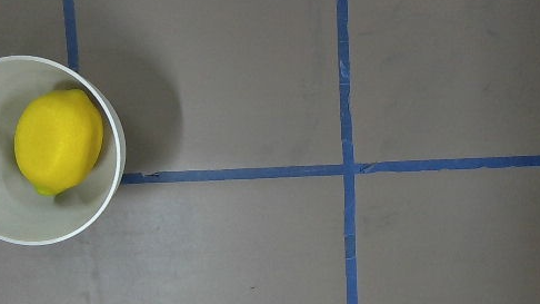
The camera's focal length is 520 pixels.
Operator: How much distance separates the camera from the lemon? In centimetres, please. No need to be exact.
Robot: 42 centimeters.
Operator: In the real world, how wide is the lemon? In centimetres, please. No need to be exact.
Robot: 8 centimeters.
